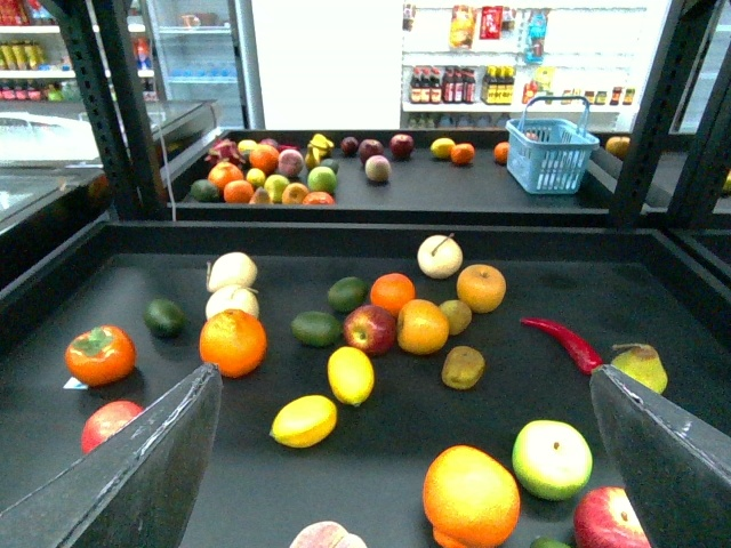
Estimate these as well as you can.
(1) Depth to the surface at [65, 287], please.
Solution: 34.3in
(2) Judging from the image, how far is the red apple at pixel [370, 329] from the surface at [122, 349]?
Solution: 14.4in
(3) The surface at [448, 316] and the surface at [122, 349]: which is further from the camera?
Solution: the surface at [448, 316]
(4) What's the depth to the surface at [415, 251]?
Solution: 40.6in
